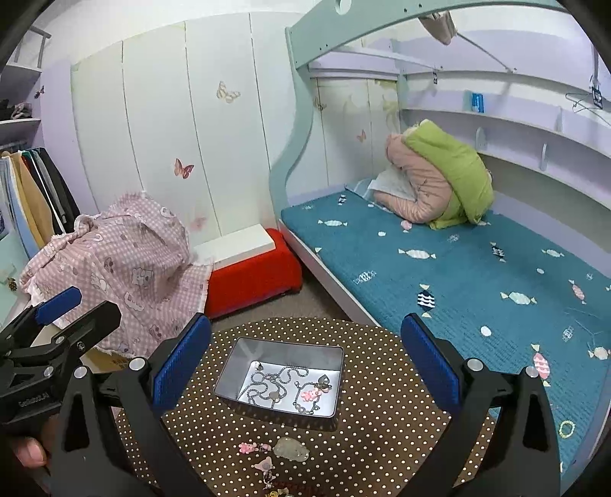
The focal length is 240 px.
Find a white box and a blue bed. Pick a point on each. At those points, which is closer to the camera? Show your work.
White box: at (237, 244), depth: about 134.1 cm
Blue bed: at (477, 275), depth: about 76.7 cm
Comparison: 76.7 < 134.1
Answer: blue bed
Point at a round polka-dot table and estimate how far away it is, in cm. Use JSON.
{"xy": [382, 412], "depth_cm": 23.6}
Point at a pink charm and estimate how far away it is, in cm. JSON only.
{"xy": [310, 395], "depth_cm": 27.2}
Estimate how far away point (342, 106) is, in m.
1.40
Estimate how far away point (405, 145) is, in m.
1.13
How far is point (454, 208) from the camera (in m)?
1.03
